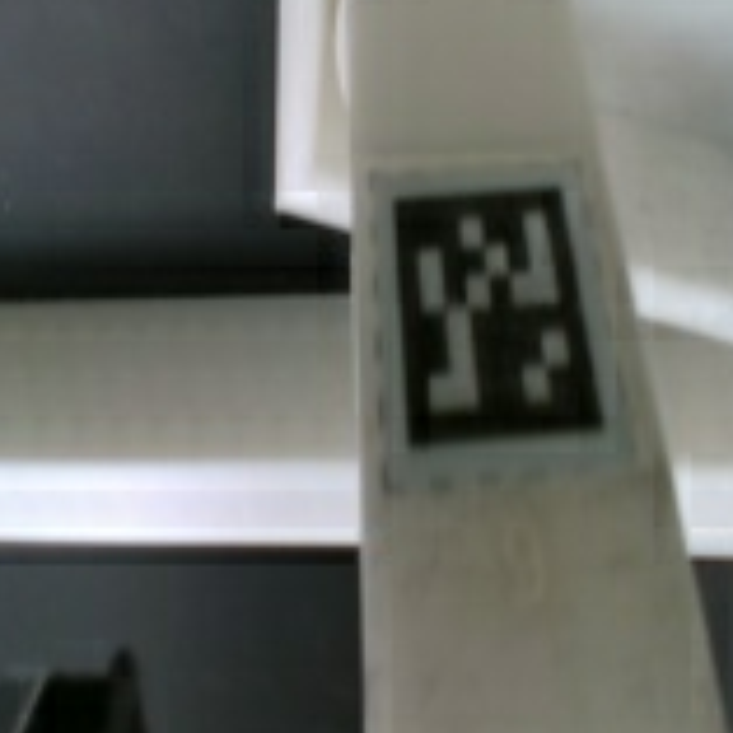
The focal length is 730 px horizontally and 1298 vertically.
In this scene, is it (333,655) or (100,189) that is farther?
(333,655)

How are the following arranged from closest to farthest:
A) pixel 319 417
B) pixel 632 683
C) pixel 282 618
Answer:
pixel 632 683
pixel 319 417
pixel 282 618

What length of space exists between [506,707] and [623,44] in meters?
0.103

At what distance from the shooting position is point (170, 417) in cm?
18.7

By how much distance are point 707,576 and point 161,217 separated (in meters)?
0.175

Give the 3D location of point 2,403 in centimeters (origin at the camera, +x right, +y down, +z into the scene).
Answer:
(-9.3, 0.5, 19.4)

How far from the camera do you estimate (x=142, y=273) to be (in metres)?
0.198

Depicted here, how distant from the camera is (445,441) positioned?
0.251 feet

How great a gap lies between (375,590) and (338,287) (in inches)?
4.87

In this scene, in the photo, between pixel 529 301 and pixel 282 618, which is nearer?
pixel 529 301

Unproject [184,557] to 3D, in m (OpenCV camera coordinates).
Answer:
(-0.063, 0.037, 0.259)

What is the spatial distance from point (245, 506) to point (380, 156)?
10.4 cm

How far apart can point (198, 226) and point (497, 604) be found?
0.133 meters

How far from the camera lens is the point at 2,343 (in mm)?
202

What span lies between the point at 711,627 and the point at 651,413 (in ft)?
0.629

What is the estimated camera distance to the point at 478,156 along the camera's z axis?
9.0 cm

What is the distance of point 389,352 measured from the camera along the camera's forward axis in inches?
3.17

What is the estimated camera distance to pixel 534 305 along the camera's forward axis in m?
0.082

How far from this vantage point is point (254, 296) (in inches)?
7.76

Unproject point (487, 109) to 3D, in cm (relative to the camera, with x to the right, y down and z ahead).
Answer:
(1.6, -1.9, 9.3)

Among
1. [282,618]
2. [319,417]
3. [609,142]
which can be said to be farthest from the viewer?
[282,618]

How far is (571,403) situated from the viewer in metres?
0.078
